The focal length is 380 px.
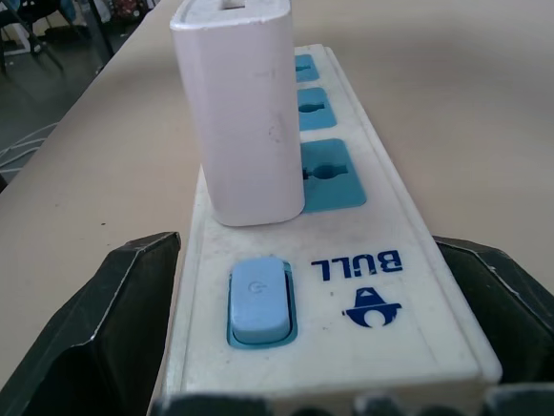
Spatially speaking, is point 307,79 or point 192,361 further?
point 307,79

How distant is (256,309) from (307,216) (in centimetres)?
2.9

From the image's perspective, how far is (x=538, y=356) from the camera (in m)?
0.06

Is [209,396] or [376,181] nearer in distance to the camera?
[209,396]

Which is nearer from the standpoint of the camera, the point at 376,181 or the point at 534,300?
the point at 534,300

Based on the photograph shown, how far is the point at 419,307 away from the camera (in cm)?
7.1

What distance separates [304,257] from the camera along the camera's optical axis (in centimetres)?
8.2

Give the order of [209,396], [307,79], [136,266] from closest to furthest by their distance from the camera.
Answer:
[209,396] < [136,266] < [307,79]

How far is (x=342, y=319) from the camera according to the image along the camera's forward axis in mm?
71

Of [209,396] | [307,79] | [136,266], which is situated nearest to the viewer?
[209,396]

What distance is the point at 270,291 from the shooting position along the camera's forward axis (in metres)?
0.07

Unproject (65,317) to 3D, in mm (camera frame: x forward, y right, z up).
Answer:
(61, -35, -18)

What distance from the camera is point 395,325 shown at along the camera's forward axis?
0.07 metres

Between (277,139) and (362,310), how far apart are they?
0.04 metres

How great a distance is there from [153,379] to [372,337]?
0.05m

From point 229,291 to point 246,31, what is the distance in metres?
0.05

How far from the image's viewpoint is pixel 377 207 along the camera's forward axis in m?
0.09

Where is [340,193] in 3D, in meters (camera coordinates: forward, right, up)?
(0.096, 0.016, 0.004)

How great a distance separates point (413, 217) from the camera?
0.09 metres

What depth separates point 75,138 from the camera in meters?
0.23

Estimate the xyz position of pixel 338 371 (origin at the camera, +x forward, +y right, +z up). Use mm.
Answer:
(65, 10, -28)

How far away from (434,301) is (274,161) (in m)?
0.04
